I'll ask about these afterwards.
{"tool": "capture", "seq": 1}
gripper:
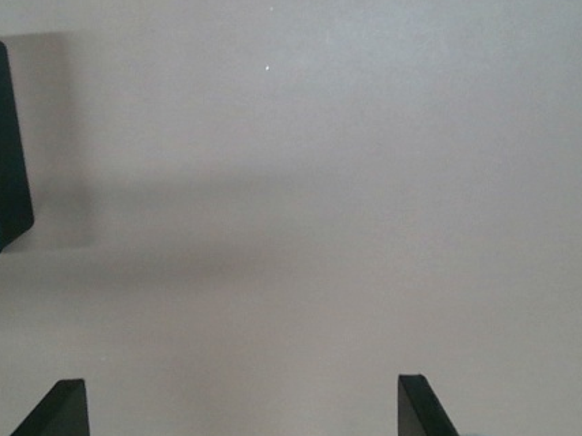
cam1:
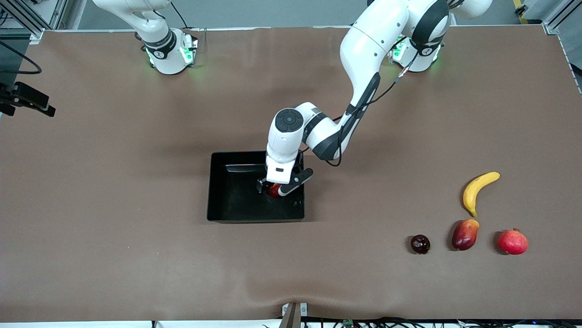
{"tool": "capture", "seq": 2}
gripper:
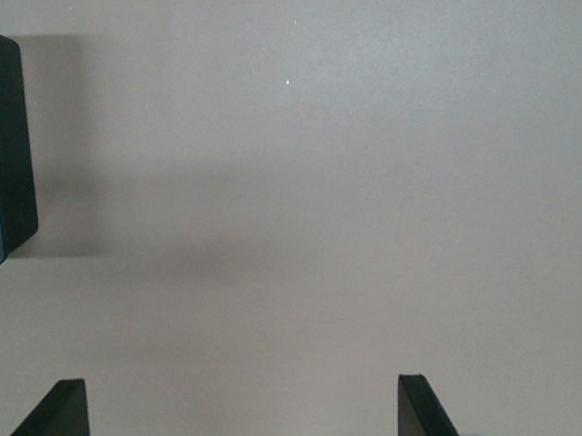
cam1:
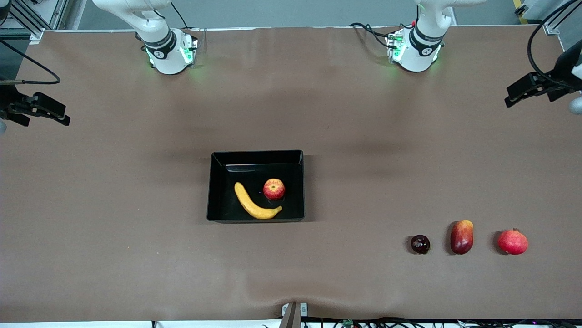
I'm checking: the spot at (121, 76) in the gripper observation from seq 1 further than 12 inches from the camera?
yes

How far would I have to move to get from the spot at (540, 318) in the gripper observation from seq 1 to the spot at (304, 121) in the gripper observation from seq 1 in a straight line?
Best guess: 14.6 inches.

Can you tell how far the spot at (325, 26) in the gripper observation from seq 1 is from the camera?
22.6 inches from the camera.

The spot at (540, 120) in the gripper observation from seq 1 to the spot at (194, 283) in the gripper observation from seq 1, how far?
About 17.5 inches, straight-line.

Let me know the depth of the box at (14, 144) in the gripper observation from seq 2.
Roughly 21.3 inches from the viewpoint.

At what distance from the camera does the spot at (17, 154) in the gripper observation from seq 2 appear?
About 21.5 inches.

